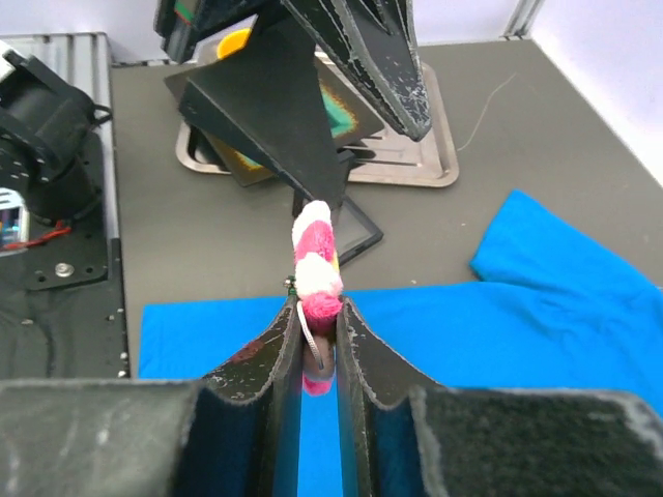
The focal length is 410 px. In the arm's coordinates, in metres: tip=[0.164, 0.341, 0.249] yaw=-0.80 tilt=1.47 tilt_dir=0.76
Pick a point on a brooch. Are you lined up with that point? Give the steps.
Brooch: at (316, 260)
Going straight down, the gripper lands at: (321, 306)
Gap right in the picture ≈ -0.006 m
Gap up in the picture ≈ 0.001 m
Picture right, in the arm's axes = (cos(yaw), sin(yaw)) = (cos(-0.80), sin(-0.80)) = (0.697, -0.717)
Picture up, in the arm's axes = (-sin(yaw), cos(yaw)) = (0.717, 0.697)
Move = gap right × picture right + gap up × picture up = -0.006 × (0.697, -0.717) + 0.001 × (0.717, 0.697) = (-0.003, 0.005) m
Target = tip + move = (0.164, 0.341) + (-0.003, 0.005) = (0.161, 0.346) m
Distance to move = √((-0.003)² + 0.005²) = 0.006 m
Lined up (within 0.02 m)? 0.006 < 0.02, so yes
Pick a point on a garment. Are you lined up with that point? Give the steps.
Garment: at (539, 281)
Going straight down, the gripper lands at: (321, 306)
Gap right in the picture ≈ 0.265 m
Gap up in the picture ≈ 0.154 m
Picture right, in the arm's axes = (cos(yaw), sin(yaw)) = (cos(-0.80), sin(-0.80)) = (0.697, -0.717)
Picture up, in the arm's axes = (-sin(yaw), cos(yaw)) = (0.717, 0.697)
Move = gap right × picture right + gap up × picture up = 0.265 × (0.697, -0.717) + 0.154 × (0.717, 0.697) = (0.295, -0.083) m
Target = tip + move = (0.164, 0.341) + (0.295, -0.083) = (0.459, 0.258) m
Distance to move = √(0.295² + (-0.083)²) = 0.306 m
Lined up (within 0.02 m)? 0.306 ≥ 0.02, so no
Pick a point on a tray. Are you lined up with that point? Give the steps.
Tray: at (414, 155)
Going straight down, the gripper lands at: (321, 306)
Gap right in the picture ≈ 0.148 m
Gap up in the picture ≈ 0.336 m
Picture right, in the arm's axes = (cos(yaw), sin(yaw)) = (cos(-0.80), sin(-0.80)) = (0.697, -0.717)
Picture up, in the arm's axes = (-sin(yaw), cos(yaw)) = (0.717, 0.697)
Move = gap right × picture right + gap up × picture up = 0.148 × (0.697, -0.717) + 0.336 × (0.717, 0.697) = (0.344, 0.128) m
Target = tip + move = (0.164, 0.341) + (0.344, 0.128) = (0.508, 0.469) m
Distance to move = √(0.344² + 0.128²) = 0.367 m
Lined up (within 0.02 m)? 0.367 ≥ 0.02, so no
